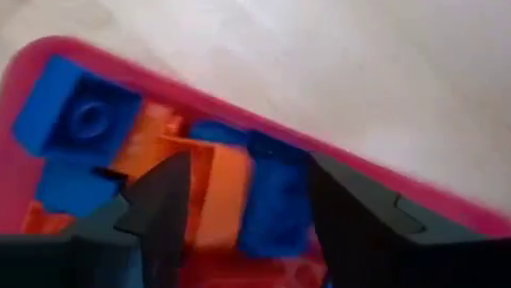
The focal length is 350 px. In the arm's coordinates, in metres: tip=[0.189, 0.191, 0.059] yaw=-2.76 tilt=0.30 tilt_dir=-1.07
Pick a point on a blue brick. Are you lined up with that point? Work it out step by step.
Blue brick: pixel (280, 190)
Where the gripper would land: (247, 158)
Error right in the image ≈ 0.012 m
Error up in the image ≈ -0.011 m
Image right, in the arm's axes = (cos(yaw), sin(yaw)) = (cos(-2.76), sin(-2.76)) = (-0.928, -0.372)
Image up, in the arm's axes = (-sin(yaw), cos(yaw)) = (0.372, -0.928)
Move = error right × image right + error up × image up = 0.012 × (-0.928, -0.372) + (-0.011) × (0.372, -0.928) = (-0.015, 0.006) m
Target = tip + move = (0.189, 0.191) + (-0.015, 0.006) = (0.174, 0.197) m
Length of the move = √((-0.015)² + 0.006²) = 0.016 m
Lined up (within 0.02 m)? 0.016 < 0.02, so yes
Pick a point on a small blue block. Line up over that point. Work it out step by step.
Small blue block: pixel (75, 123)
Where the gripper would land: (247, 158)
Error right in the image ≈ -0.058 m
Error up in the image ≈ 0.011 m
Image right, in the arm's axes = (cos(yaw), sin(yaw)) = (cos(-2.76), sin(-2.76)) = (-0.928, -0.372)
Image up, in the arm's axes = (-sin(yaw), cos(yaw)) = (0.372, -0.928)
Move = error right × image right + error up × image up = -0.058 × (-0.928, -0.372) + 0.011 × (0.372, -0.928) = (0.058, 0.011) m
Target = tip + move = (0.189, 0.191) + (0.058, 0.011) = (0.247, 0.202) m
Length of the move = √(0.058² + 0.011²) = 0.059 m
Lined up before moving (within 0.02 m)? 0.059 ≥ 0.02, so no
